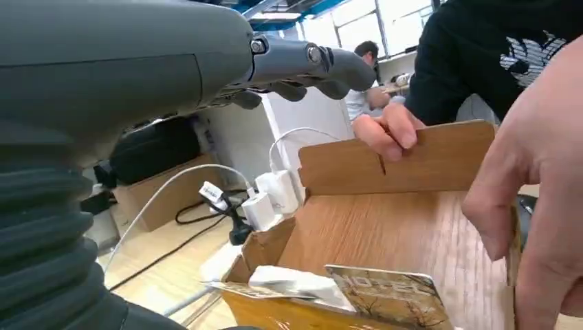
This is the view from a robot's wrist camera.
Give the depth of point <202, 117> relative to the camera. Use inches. 32.5 in.
